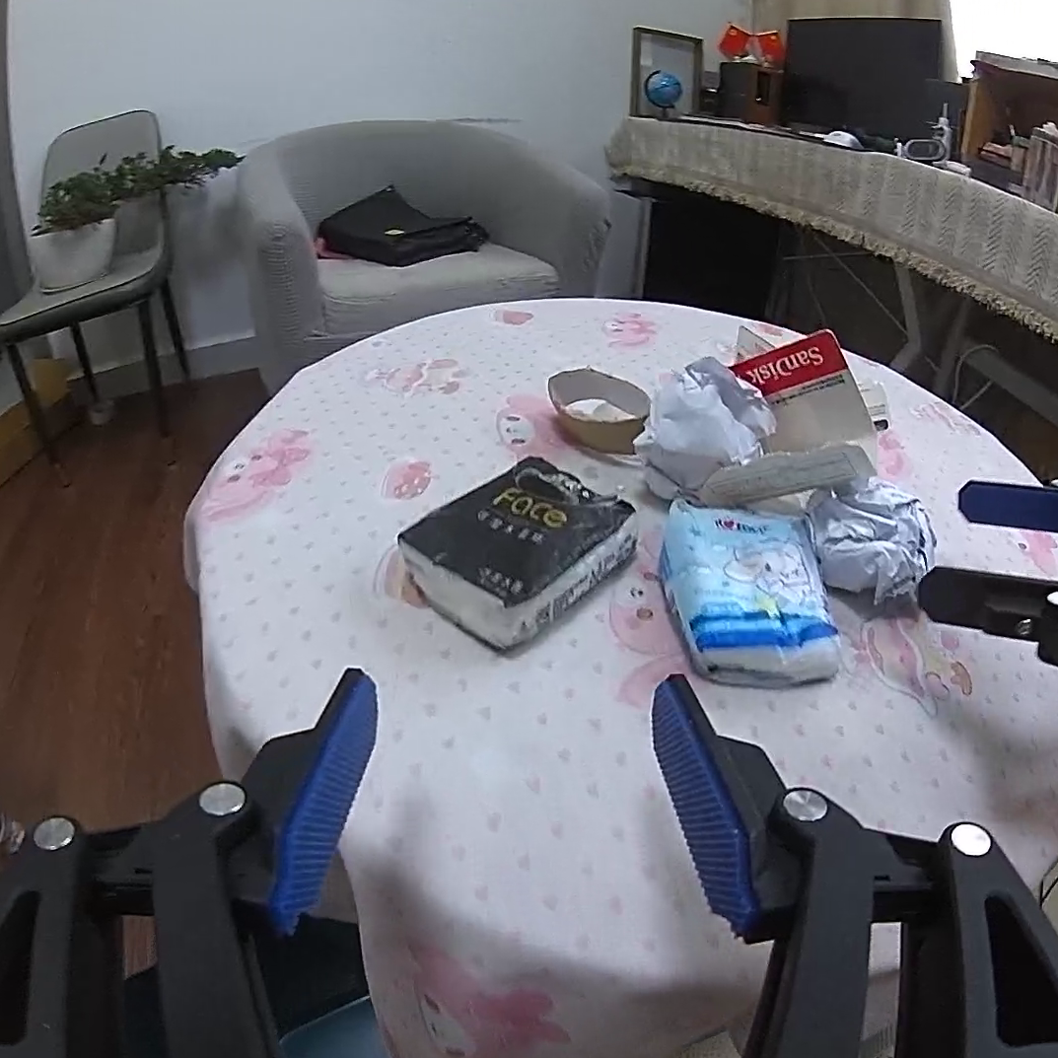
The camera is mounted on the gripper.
- Can you tell me whether the pink cloth at 516,823 or the grey armchair at 436,295 is closer to the camera?
- the pink cloth
- ok so the potted plant at 82,222 and the brown tape roll at 599,409, which one is further away from the camera in this shot
- the potted plant
- Width of the black tissue pack at 516,547 please.
- ~7.7cm
- Out of the covered desk at 910,212 and the black tissue pack at 516,547, which is closer in?
- the black tissue pack
- What's the range from the camera to the blue tissue pack at 752,592?
- ~18.7cm
